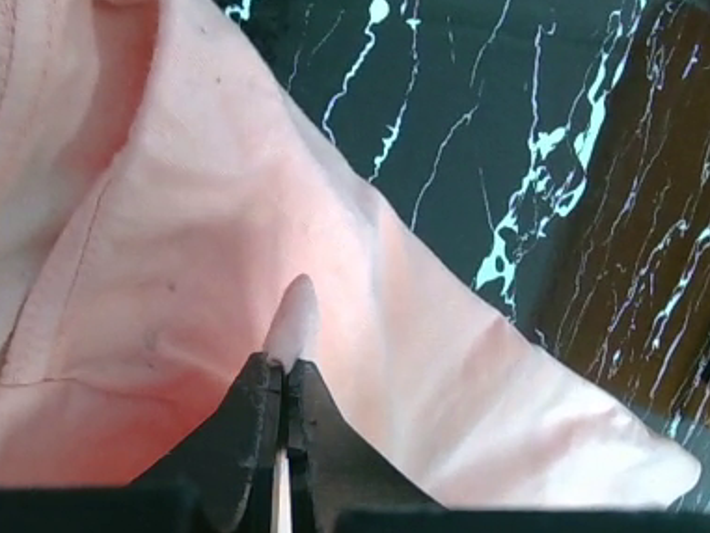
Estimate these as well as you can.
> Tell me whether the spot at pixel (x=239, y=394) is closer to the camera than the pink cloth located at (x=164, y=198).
yes
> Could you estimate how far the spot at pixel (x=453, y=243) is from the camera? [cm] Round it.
26
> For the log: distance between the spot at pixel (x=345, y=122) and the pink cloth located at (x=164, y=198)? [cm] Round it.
7
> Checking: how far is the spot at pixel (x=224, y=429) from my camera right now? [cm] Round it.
10
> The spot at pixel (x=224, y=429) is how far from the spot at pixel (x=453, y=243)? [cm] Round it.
17
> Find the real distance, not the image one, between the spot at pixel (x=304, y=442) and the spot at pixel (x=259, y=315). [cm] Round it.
8
